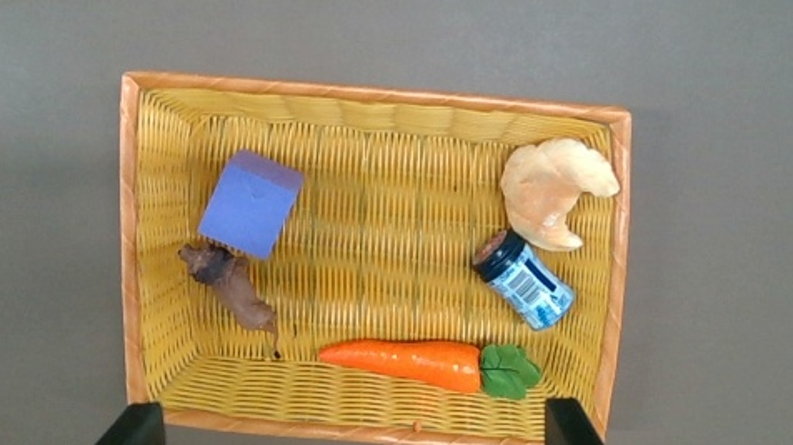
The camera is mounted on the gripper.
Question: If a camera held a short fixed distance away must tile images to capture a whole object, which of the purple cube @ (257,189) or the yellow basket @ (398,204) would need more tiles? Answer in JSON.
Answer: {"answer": "the yellow basket"}

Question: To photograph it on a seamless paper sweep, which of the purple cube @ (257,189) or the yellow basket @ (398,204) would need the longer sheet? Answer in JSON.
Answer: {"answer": "the yellow basket"}

